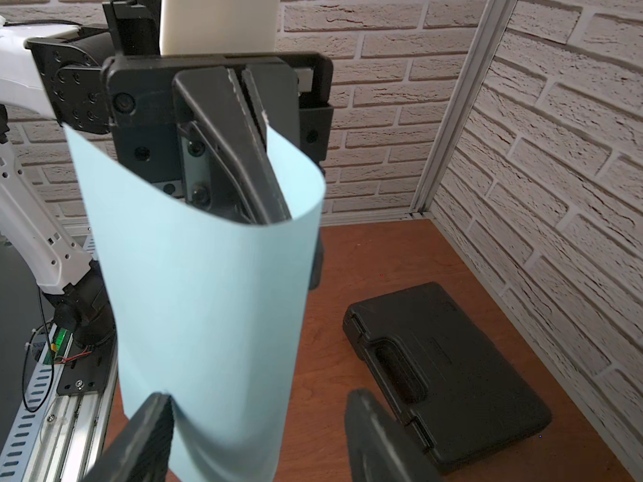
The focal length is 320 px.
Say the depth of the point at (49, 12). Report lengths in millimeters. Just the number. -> 447
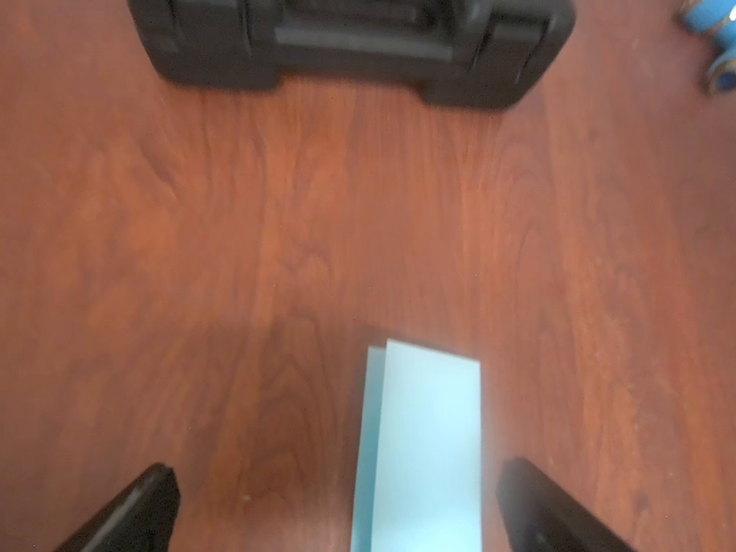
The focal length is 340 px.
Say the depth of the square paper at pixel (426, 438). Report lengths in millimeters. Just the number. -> 149
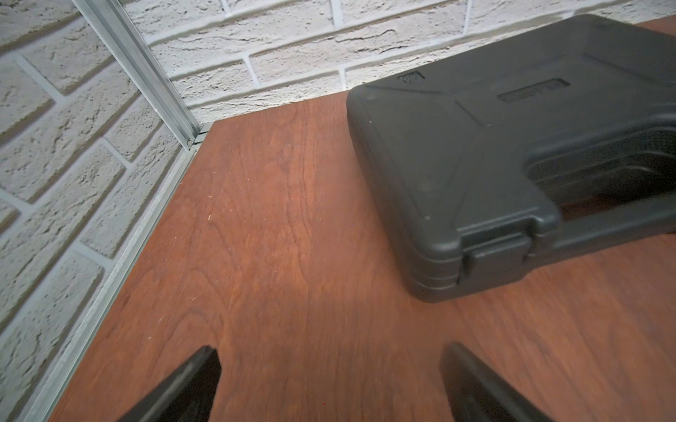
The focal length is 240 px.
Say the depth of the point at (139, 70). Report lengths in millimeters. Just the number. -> 347
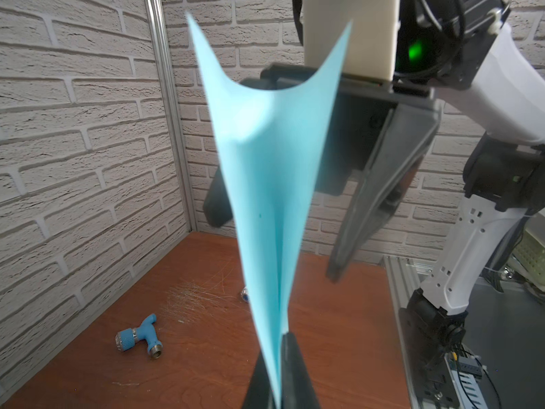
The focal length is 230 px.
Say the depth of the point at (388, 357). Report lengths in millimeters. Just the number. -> 469
